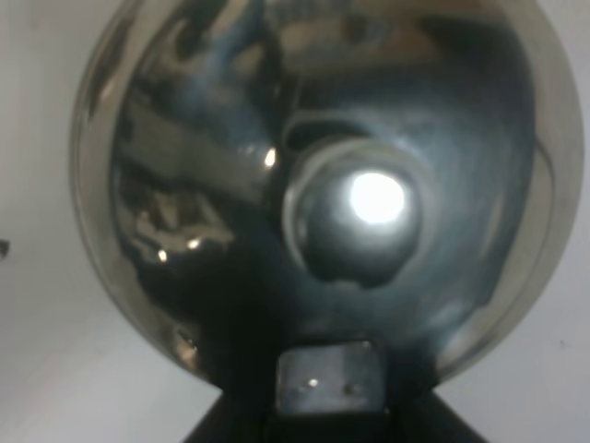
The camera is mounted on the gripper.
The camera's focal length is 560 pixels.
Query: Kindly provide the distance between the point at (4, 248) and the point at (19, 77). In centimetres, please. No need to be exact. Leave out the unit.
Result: 5
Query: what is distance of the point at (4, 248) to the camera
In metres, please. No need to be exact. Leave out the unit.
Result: 0.17
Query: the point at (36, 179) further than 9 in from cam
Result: No
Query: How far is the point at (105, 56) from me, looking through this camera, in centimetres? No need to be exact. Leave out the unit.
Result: 16
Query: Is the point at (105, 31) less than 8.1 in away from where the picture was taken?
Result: Yes
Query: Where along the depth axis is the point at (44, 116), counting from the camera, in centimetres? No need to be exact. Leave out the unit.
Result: 16
